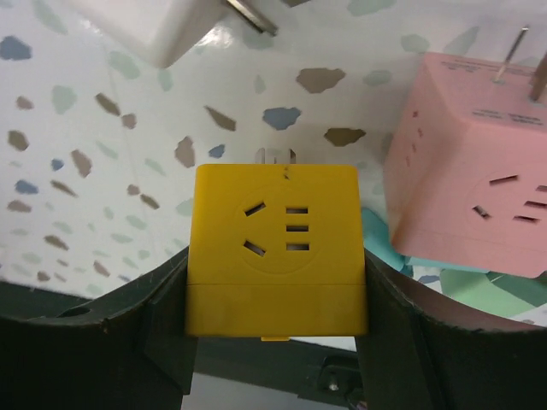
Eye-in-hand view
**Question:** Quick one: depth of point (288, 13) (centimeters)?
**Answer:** About 13.3 centimeters.

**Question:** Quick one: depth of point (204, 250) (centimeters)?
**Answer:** About 10.9 centimeters.

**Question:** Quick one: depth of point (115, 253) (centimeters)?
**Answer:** About 26.5 centimeters.

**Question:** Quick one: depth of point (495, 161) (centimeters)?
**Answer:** About 9.8 centimeters.

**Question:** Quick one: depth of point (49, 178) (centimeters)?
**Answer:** About 22.0 centimeters.

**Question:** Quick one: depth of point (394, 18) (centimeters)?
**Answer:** About 12.9 centimeters.

